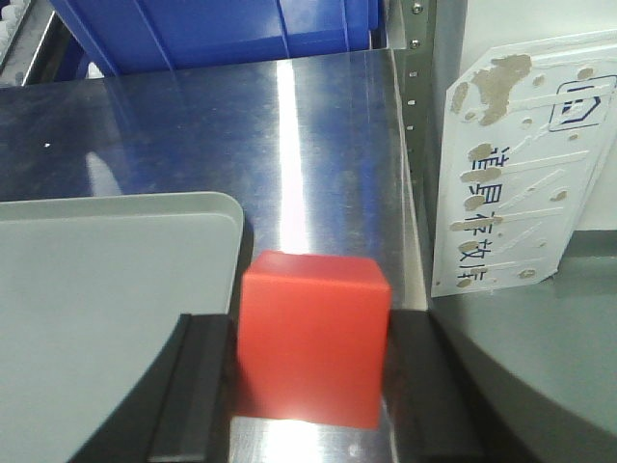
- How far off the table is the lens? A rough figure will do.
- 11 inches
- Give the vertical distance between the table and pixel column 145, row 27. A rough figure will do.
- 2 inches
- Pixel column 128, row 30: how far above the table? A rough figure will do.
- 2 inches
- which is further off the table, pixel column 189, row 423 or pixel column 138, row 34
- pixel column 189, row 423
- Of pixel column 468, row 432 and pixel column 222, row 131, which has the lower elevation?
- pixel column 222, row 131
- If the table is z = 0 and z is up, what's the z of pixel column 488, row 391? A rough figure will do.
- 8 inches
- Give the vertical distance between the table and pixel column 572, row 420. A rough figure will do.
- 8 inches
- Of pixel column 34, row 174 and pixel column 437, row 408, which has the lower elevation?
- pixel column 34, row 174
